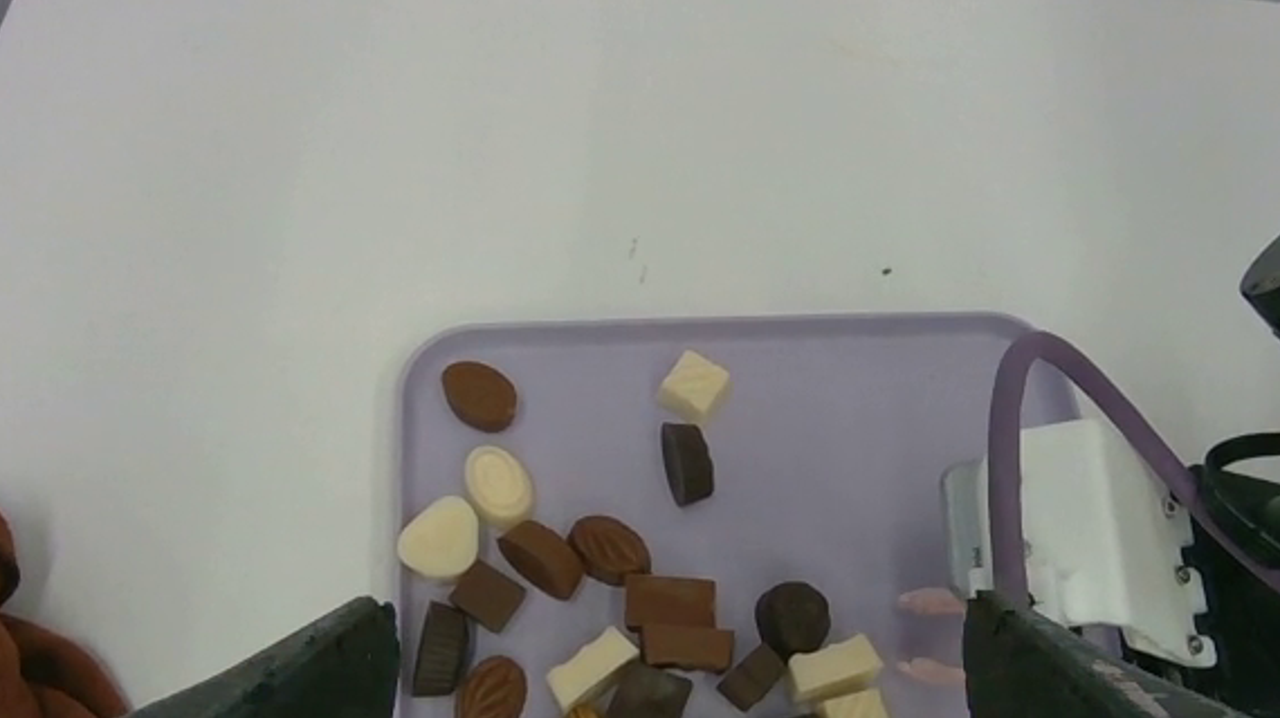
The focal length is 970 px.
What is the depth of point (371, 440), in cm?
41.5
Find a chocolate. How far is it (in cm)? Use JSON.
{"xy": [686, 449], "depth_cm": 41.0}
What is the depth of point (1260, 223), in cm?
52.7
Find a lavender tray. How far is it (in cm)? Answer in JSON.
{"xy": [852, 416], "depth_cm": 44.4}
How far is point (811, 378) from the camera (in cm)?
45.0
